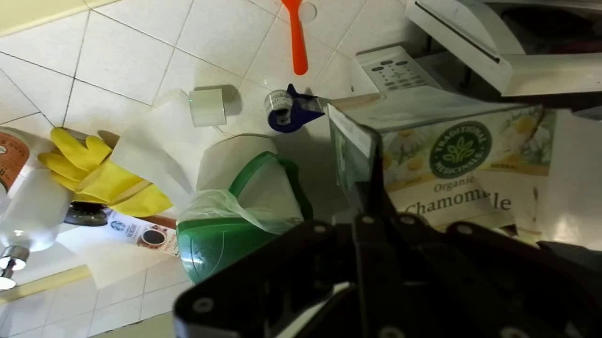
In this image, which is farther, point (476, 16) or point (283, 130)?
point (283, 130)

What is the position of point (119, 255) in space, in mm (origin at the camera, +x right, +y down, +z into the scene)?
(-406, 188, 761)

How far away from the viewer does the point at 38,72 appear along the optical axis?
0.488 m

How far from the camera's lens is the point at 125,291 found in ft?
2.488

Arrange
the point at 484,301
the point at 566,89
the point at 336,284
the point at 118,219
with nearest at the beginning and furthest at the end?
the point at 484,301
the point at 336,284
the point at 566,89
the point at 118,219

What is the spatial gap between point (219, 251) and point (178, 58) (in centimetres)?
29.1

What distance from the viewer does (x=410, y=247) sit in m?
0.109

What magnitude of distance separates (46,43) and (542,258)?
588mm

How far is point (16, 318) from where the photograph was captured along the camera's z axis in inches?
30.06

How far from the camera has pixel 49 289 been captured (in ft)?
2.636

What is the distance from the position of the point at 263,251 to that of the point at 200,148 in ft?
1.799

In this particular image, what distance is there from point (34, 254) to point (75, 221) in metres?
0.226

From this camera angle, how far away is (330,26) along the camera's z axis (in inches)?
20.86

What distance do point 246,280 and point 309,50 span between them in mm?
505

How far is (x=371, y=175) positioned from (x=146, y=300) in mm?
728

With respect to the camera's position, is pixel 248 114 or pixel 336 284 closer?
pixel 336 284

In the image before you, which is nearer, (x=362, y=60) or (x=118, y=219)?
(x=362, y=60)

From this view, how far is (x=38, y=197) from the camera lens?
0.540 m

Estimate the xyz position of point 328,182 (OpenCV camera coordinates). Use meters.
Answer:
(0.056, 0.027, 0.758)

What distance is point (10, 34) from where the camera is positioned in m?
0.450

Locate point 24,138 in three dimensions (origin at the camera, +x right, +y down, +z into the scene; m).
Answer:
(-0.441, -0.050, 0.546)

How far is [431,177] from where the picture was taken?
0.171m

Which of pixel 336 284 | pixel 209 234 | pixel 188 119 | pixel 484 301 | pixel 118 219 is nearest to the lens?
pixel 484 301
